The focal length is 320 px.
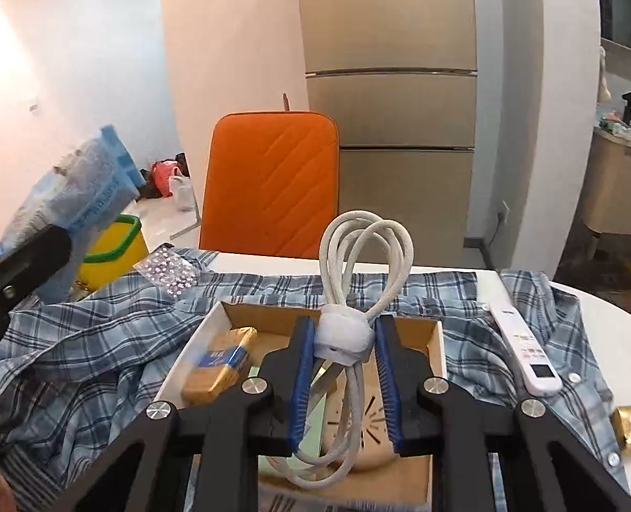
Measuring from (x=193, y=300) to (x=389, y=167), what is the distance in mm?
780

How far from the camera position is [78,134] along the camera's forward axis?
2040 millimetres

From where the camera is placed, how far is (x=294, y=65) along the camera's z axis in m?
1.32

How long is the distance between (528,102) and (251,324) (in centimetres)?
116.7

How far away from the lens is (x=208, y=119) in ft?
5.19

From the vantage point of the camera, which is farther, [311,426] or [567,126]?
[567,126]

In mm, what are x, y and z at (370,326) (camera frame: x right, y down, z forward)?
(21, 27, 121)

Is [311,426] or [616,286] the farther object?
[616,286]

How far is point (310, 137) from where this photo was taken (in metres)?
0.56

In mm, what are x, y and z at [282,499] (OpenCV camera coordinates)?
(-32, 198, 206)

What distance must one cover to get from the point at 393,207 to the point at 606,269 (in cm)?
148.0

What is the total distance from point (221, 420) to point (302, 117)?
1.913 feet

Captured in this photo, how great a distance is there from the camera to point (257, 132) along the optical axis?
62.3cm

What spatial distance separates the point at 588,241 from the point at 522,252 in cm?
72.1

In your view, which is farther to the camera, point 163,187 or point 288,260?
point 163,187

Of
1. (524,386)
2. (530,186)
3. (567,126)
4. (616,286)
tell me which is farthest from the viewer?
(616,286)

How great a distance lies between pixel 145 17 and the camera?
2.16 metres

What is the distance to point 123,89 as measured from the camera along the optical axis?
2.31 metres

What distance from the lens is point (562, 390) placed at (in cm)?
21.2

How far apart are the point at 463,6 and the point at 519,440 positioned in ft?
3.32

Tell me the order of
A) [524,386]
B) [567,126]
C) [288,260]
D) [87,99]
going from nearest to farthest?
[524,386]
[288,260]
[567,126]
[87,99]

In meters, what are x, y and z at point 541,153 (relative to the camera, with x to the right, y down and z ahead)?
(0.774, -0.352, 0.871)

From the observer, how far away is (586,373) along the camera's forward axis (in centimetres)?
22.5
